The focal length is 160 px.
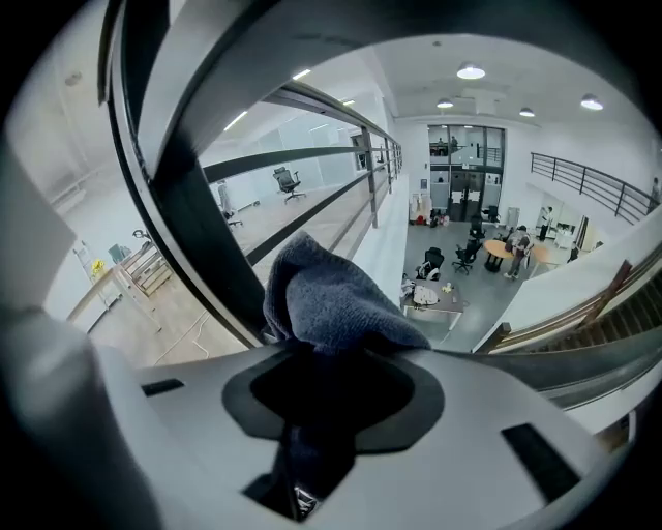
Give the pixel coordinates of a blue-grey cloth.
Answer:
(334, 300)

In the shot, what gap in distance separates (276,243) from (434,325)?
4.21m

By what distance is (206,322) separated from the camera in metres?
1.08

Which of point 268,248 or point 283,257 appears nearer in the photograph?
point 283,257

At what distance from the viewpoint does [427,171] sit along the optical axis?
229.00 inches

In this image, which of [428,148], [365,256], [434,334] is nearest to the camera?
[365,256]

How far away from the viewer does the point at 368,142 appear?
1.04 meters

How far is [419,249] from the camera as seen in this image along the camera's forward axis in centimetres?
545.7

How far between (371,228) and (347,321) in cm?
149.0

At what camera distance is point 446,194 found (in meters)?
6.14

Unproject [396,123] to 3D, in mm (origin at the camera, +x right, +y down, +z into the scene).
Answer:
(2795, -5968, 5184)

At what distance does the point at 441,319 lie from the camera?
10.653 ft

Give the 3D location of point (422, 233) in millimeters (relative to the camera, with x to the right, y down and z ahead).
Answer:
(4061, -1257, 6407)

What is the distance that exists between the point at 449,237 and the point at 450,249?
3.233ft

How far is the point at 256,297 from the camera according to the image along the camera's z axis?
0.473 ft

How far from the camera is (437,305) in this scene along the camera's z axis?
2.86 metres

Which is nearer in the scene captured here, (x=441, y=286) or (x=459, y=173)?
(x=441, y=286)

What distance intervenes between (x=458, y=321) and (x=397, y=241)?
353.9 centimetres
